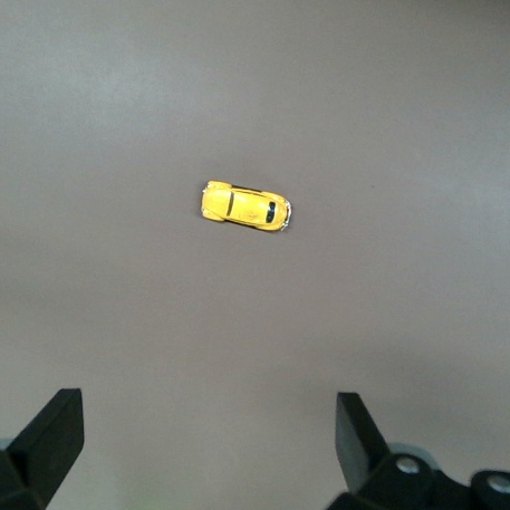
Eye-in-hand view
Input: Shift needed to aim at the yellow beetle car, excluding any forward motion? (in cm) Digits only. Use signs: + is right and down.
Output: 3.5, -6.0
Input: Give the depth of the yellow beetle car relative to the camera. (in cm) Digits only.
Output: 51.1
